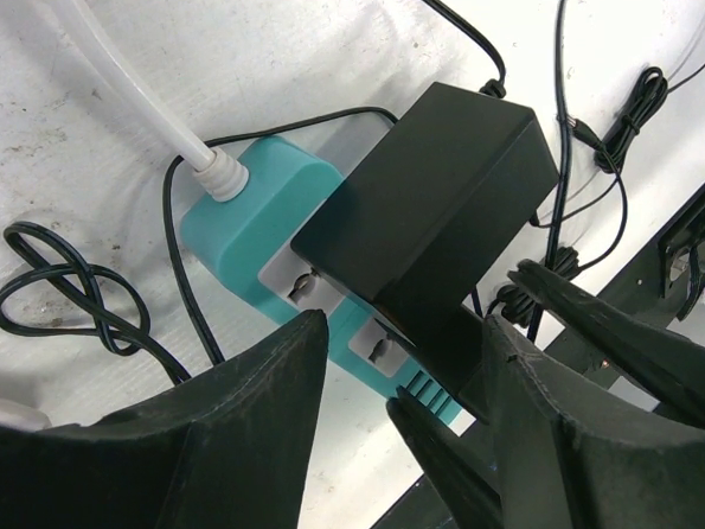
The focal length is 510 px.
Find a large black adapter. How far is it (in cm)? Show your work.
Position in the image: (431, 198)
Opposite edges: (390, 324), (549, 150)
Size in the image = sqrt((549 - 390)^2 + (324 - 150)^2) = 236 px
Physical size ≈ 6.7 cm
Distance from the camera = focal length * physical size / size in the image = 510 * 6.7 / 236 = 14.5 cm
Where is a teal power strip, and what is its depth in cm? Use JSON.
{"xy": [248, 215], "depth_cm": 14.9}
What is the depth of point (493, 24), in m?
0.214
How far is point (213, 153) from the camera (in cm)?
15.3
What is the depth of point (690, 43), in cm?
32.1
